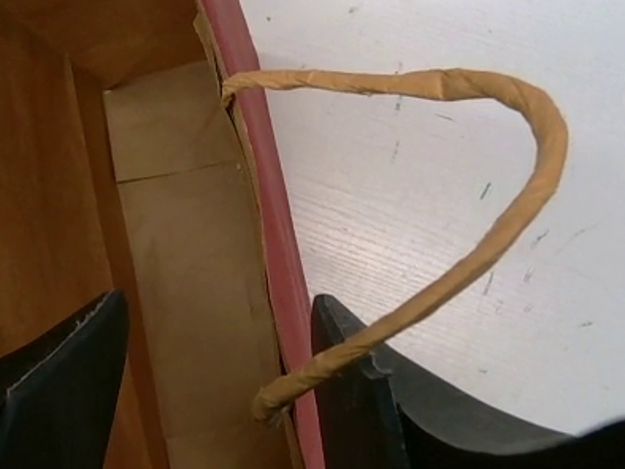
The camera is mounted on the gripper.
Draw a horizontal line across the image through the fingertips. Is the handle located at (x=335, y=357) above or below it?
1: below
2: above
1

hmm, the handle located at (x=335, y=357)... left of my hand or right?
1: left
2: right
2

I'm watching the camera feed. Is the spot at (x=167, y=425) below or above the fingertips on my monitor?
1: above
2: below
2

